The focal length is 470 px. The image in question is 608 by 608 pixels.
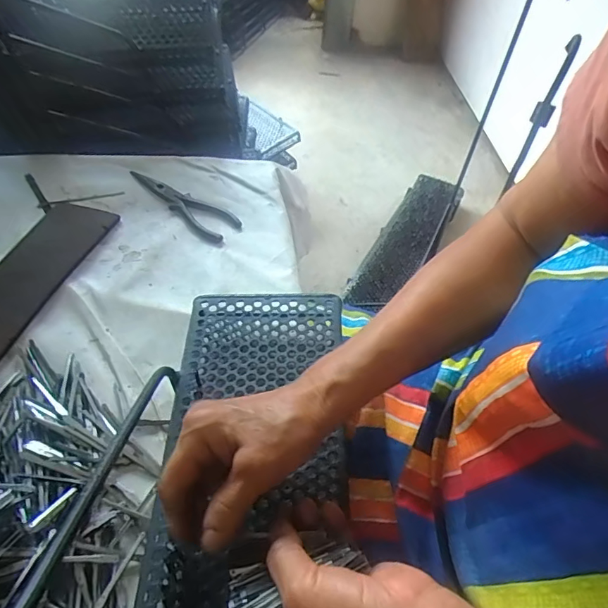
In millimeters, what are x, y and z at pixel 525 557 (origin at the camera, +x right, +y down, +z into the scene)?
(112, 128, 239)

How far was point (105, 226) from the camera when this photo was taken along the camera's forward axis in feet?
1.999

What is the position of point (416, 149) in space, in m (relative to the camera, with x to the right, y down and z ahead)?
(0.418, -0.575, 1.758)

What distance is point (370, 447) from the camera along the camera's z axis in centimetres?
46.5

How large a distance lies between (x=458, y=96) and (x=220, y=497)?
2.102m

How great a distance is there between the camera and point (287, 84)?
1.979m

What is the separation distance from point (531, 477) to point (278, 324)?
0.887 ft

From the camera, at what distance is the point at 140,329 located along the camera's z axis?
526 mm

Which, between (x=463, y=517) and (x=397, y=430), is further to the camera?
(x=397, y=430)

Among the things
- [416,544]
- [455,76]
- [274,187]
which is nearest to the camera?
[416,544]

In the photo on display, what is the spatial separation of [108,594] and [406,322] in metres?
0.308

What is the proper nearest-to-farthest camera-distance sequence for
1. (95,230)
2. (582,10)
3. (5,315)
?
1. (5,315)
2. (95,230)
3. (582,10)

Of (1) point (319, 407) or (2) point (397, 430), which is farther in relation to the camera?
(2) point (397, 430)

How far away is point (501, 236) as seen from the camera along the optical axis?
1.147 feet

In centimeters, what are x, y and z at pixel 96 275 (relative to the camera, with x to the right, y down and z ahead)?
(-24.9, -3.4, 56.9)

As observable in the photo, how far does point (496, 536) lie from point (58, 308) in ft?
1.605

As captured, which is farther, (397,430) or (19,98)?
(19,98)

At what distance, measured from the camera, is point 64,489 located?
404mm

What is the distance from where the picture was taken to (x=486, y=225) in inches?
14.31

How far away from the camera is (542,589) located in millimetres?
225

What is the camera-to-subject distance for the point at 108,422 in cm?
45.4

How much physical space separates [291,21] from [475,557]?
8.773 feet

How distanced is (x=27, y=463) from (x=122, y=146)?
548 millimetres
